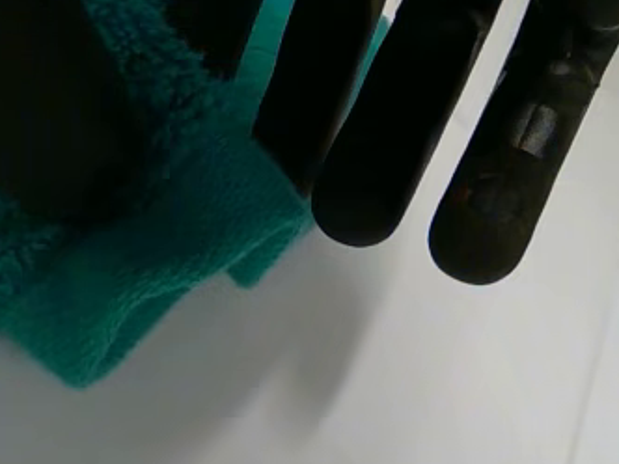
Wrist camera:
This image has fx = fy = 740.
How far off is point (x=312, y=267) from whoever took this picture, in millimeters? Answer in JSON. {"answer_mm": 172}
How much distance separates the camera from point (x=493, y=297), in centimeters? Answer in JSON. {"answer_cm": 22.4}
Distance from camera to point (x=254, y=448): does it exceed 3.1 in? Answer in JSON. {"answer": true}
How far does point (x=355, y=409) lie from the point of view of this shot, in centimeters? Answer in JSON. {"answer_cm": 15.8}
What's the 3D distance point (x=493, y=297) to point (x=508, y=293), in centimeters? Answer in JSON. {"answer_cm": 1.0}
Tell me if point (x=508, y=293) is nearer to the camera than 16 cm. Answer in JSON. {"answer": false}
